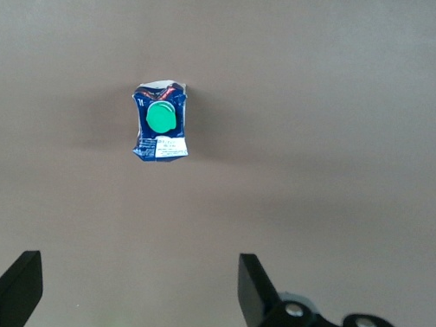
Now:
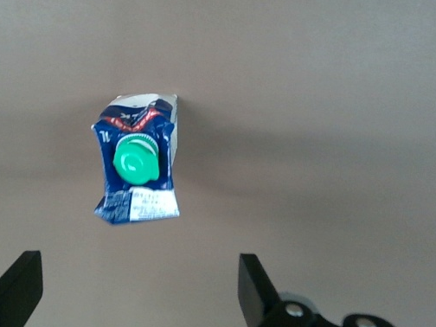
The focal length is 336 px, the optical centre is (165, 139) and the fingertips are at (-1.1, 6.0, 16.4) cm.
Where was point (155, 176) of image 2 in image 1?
[173, 127]
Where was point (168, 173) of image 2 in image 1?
[181, 127]
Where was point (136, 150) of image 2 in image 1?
[161, 111]
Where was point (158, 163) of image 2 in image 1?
[175, 119]
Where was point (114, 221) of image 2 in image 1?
[145, 158]
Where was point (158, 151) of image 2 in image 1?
[175, 112]
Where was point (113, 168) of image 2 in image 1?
[146, 122]
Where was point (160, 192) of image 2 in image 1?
[176, 139]
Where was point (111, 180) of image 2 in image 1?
[144, 130]
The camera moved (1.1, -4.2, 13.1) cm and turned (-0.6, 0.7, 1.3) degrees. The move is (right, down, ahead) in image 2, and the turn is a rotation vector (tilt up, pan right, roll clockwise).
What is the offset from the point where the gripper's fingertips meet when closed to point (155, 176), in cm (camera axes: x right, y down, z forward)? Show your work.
Match in image 1: (173, 127)
Lens distortion: small
With the camera's turn undone = (173, 127) rotated by (0.6, -0.7, -1.3) degrees = (169, 123)
Shift in y = 123 - 176 = -53 px
Pixels from centre = 123 - 139 = -16 px
Depth = (focal length × move down - pixels from centre × move ahead) / shift = (336 × (-4.2) - (-16) × 13.1) / (-53) = (-1411.2 - (-209.6)) / (-53) = -1201.6 / (-53) = 22.7 cm
Right of the camera = (x - centre x) × depth / focal length = (155 - 165) × 22.7 / 336 = -0.7 cm
Down from the camera = (y - centre y) × depth / focal length = (176 - 139) × 22.7 / 336 = 2.5 cm
Offset = (right, down, depth) - fingertips = (-0.7, 2.5, 22.7) - (-1.1, 6.0, 16.4) = (0.4, -3.5, 6.3) cm
Would the fingertips close on that exact spot? no
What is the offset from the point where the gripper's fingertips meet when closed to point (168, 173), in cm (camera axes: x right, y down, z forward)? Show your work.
Match in image 1: (181, 127)
Lens distortion: small
With the camera's turn undone = (181, 127) rotated by (0.6, -0.7, -1.3) degrees = (177, 123)
Shift in y = 123 - 173 = -50 px
Pixels from centre = 123 - 139 = -16 px
Depth = (focal length × move down - pixels from centre × move ahead) / shift = (336 × (-4.2) - (-16) × 13.1) / (-50) = (-1411.2 - (-209.6)) / (-50) = -1201.6 / (-50) = 24.0 cm
Right of the camera = (x - centre x) × depth / focal length = (168 - 165) × 24.0 / 336 = 0.2 cm
Down from the camera = (y - centre y) × depth / focal length = (173 - 139) × 24.0 / 336 = 2.4 cm
Offset = (right, down, depth) - fingertips = (0.2, 2.4, 24.0) - (-1.1, 6.0, 16.4) = (1.3, -3.6, 7.6) cm
Would the fingertips close on that exact spot? no
